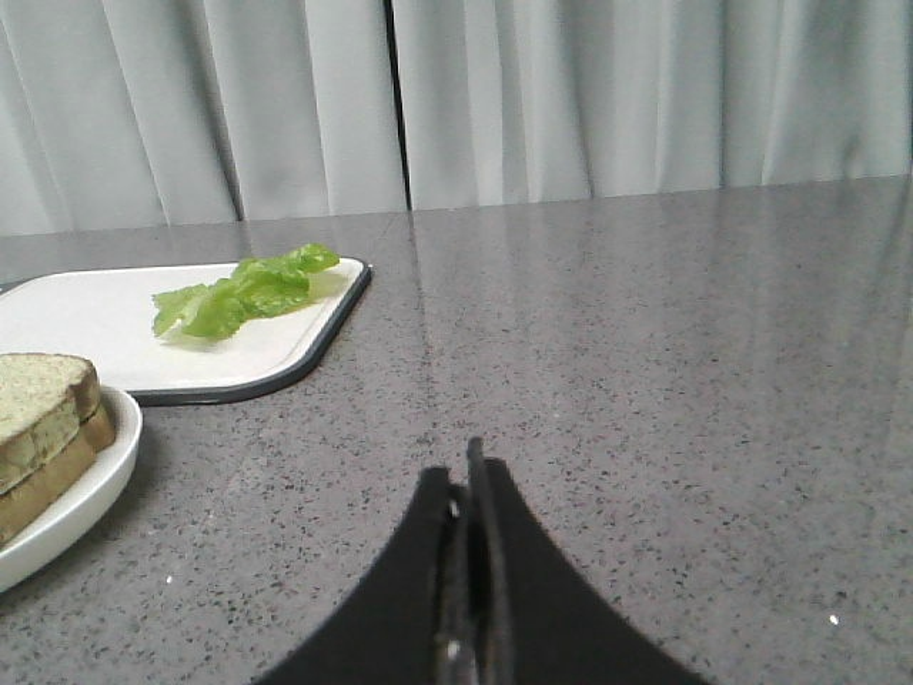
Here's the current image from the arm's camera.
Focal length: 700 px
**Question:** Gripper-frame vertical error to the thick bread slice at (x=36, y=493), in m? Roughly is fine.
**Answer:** Down: 0.10 m

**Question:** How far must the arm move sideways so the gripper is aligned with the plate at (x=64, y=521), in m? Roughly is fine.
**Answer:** Left: 0.15 m

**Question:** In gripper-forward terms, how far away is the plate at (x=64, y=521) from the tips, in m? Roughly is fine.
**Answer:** 0.12 m

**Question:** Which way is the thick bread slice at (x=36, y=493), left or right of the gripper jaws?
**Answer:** Left

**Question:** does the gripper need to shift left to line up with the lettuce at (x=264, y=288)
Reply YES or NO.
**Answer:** YES

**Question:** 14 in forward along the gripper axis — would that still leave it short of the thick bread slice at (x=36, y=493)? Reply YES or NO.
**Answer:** NO

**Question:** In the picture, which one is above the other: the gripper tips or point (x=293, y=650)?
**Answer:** The gripper tips

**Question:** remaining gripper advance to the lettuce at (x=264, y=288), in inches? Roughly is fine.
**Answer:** 15 in

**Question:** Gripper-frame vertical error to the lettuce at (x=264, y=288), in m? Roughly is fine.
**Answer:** Down: 0.08 m

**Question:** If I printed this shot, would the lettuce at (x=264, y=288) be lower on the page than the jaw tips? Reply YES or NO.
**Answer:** NO

